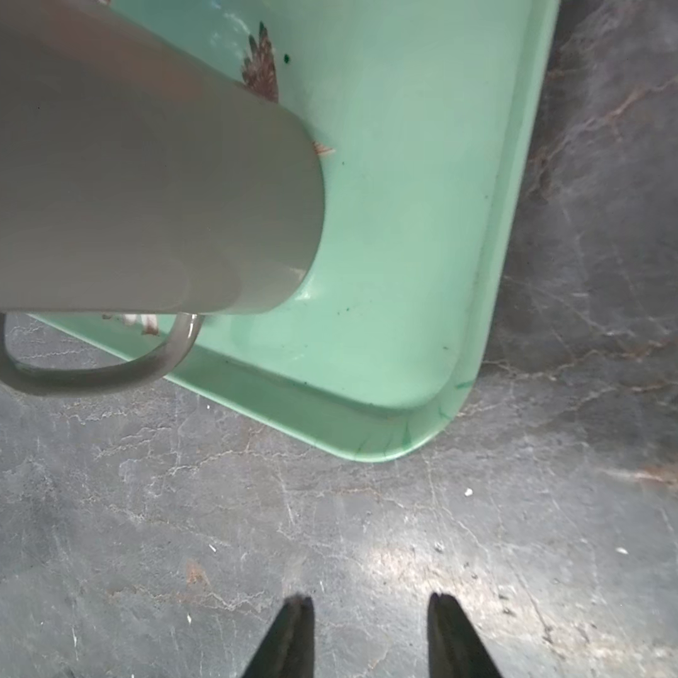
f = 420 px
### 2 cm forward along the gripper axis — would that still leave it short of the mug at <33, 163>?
Yes

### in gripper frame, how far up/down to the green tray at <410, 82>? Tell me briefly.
It's 0.106 m up.

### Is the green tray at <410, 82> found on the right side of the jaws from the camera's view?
Yes

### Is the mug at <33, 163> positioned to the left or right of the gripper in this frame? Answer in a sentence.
For alignment with the mug at <33, 163>, the direction of travel is left.

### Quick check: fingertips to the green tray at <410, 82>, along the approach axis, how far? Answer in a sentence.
Ignoring sideways offset, the green tray at <410, 82> is ahead of the fingertips along the approach axis by 0.100 m.

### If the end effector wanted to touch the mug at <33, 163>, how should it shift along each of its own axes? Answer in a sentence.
The gripper should go 0.072 m left, 0.086 m up and 0.035 m forward.

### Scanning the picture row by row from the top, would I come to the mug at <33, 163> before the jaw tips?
Yes.

